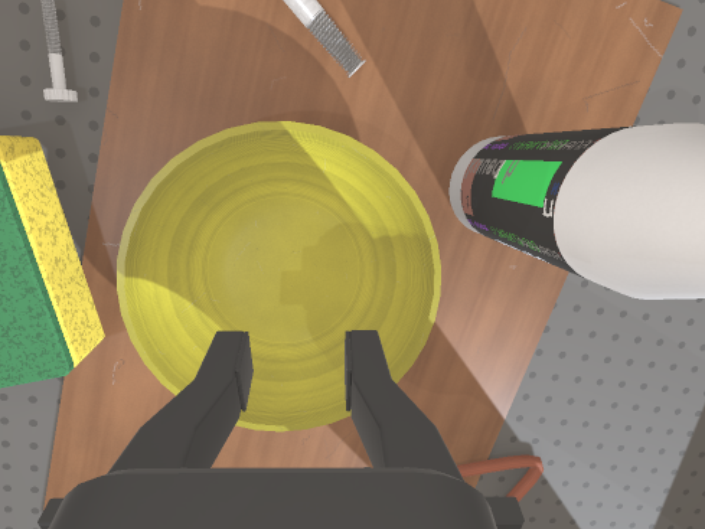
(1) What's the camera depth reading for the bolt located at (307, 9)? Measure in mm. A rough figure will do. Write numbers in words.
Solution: one hundred eighty-two millimetres
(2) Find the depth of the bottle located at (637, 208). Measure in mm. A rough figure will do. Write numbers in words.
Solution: one hundred ten millimetres
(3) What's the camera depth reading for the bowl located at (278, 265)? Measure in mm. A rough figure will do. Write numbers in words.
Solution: two hundred thirteen millimetres
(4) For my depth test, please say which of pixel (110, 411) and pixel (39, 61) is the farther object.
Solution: pixel (110, 411)
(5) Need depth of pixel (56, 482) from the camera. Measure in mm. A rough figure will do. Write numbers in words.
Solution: two hundred twenty-eight millimetres
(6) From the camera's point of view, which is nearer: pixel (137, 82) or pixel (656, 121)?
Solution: pixel (137, 82)
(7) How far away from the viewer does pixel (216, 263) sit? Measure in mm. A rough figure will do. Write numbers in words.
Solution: two hundred eight millimetres
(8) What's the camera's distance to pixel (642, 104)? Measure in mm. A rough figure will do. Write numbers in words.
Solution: two hundred twenty-five millimetres
